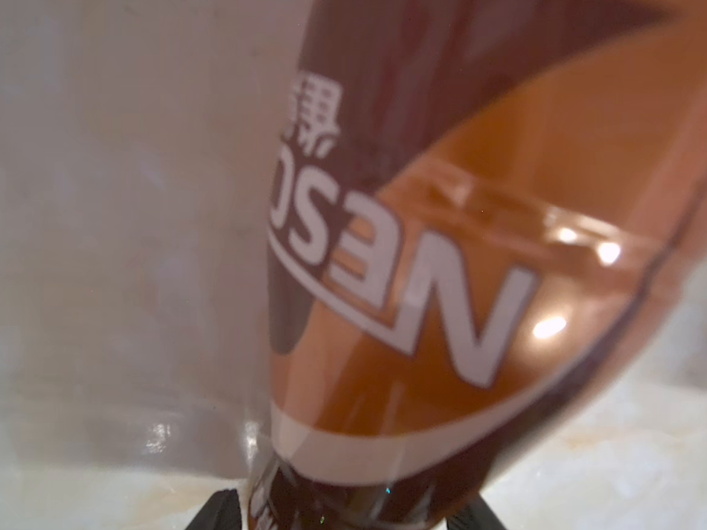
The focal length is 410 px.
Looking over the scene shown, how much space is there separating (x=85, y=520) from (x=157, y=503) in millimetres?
18

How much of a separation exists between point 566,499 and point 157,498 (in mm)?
120

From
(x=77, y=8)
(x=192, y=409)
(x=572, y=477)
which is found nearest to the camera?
(x=77, y=8)

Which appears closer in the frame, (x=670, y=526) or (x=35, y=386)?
(x=35, y=386)

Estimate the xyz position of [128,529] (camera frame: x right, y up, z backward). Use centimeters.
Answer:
(-5.9, -6.5, -10.2)

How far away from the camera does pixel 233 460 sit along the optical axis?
102 mm

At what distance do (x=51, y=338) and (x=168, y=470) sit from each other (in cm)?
4.1

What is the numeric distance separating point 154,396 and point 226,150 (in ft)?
0.19

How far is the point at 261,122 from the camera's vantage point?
0.281ft

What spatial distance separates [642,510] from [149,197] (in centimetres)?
16.9

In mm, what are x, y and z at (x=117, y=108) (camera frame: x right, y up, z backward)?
(-47, 29, -81)

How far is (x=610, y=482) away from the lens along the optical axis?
0.13 metres

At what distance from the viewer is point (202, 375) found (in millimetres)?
96

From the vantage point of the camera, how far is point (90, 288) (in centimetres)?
8.7

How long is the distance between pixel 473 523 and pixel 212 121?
0.305ft

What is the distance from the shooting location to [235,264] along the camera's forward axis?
9.1 cm

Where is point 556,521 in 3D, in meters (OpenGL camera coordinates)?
(0.064, -0.076, -0.126)

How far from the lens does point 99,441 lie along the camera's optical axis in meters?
0.10

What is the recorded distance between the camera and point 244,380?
9.8 centimetres

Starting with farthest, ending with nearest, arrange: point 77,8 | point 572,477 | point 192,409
point 572,477
point 192,409
point 77,8

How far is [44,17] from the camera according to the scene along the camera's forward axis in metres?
0.07

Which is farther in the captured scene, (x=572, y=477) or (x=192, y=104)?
(x=572, y=477)

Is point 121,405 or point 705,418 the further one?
point 705,418
